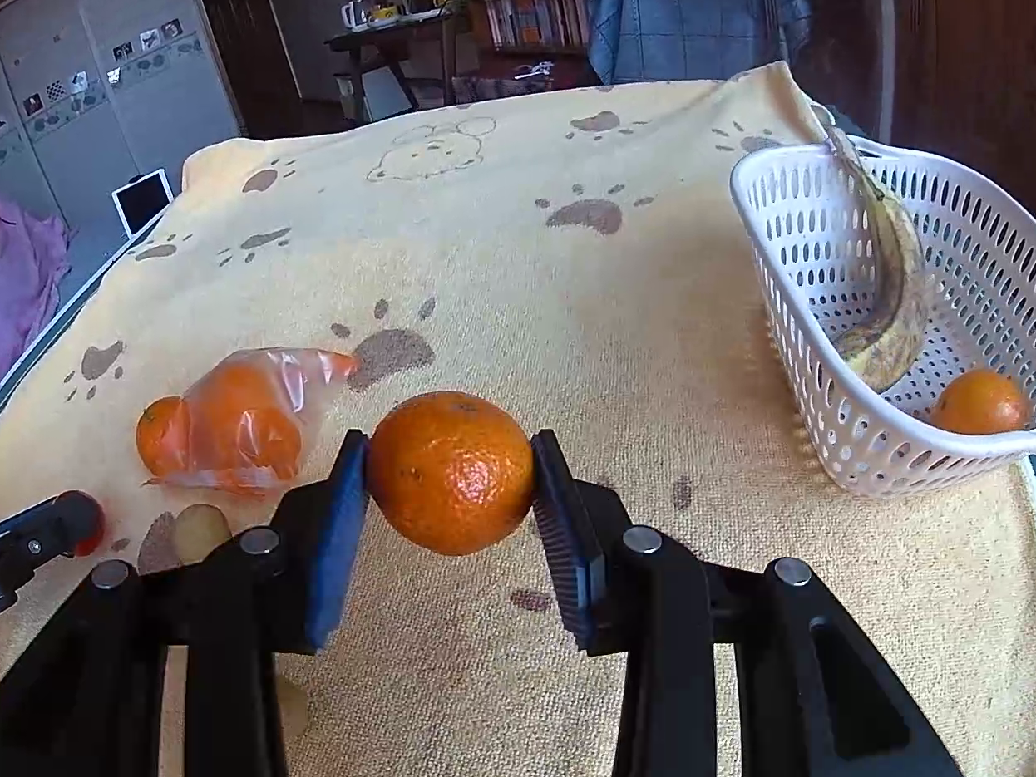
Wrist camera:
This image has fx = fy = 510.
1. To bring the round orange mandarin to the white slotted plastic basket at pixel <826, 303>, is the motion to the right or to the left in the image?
right
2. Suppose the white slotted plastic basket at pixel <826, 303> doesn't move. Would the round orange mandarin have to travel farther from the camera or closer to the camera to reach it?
farther
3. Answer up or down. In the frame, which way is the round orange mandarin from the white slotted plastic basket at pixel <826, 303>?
down
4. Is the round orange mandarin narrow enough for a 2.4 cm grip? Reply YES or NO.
NO
